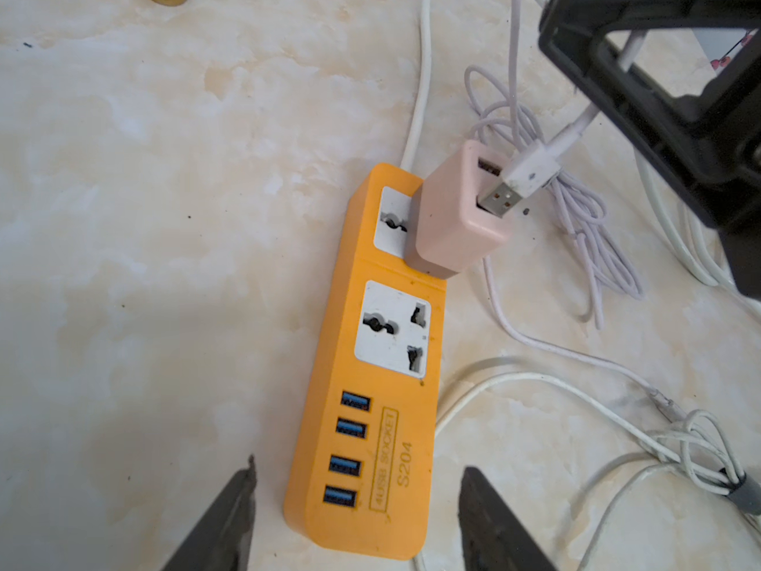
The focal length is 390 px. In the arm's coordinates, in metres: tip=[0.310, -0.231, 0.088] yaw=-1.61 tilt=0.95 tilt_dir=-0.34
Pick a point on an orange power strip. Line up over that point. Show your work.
Orange power strip: at (359, 481)
Going straight down, the gripper lands at: (308, 481)
Offset right in the picture ≈ 0.019 m
Offset up in the picture ≈ 0.000 m
Picture right, in the arm's axes = (cos(yaw), sin(yaw)) = (cos(-1.61), sin(-1.61)) = (-0.039, -0.999)
Picture up, in the arm's axes = (-sin(yaw), cos(yaw)) = (0.999, -0.039)
Move = offset right · picture right + offset up · picture up = 0.019 · (-0.039, -0.999) + 0.000 · (0.999, -0.039) = (-0.001, -0.019) m
New position = tip + move = (0.310, -0.231) + (-0.001, -0.019) = (0.309, -0.250) m
Distance to move = √((-0.001)² + (-0.019)²) = 0.019 m
Already lined up (within 0.02 m)? 0.019 < 0.02, so yes
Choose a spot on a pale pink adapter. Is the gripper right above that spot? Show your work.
Pale pink adapter: at (456, 232)
Going straight down, the gripper lands at: (308, 481)
Offset right in the picture ≈ 0.043 m
Offset up in the picture ≈ 0.082 m
Picture right, in the arm's axes = (cos(yaw), sin(yaw)) = (cos(-1.61), sin(-1.61)) = (-0.039, -0.999)
Picture up, in the arm's axes = (-sin(yaw), cos(yaw)) = (0.999, -0.039)
Move = offset right · picture right + offset up · picture up = 0.043 · (-0.039, -0.999) + 0.082 · (0.999, -0.039) = (0.080, -0.046) m
New position = tip + move = (0.310, -0.231) + (0.080, -0.046) = (0.390, -0.277) m
Distance to move = √(0.080² + (-0.046)²) = 0.092 m
Lined up (within 0.02 m)? 0.092 ≥ 0.02, so no
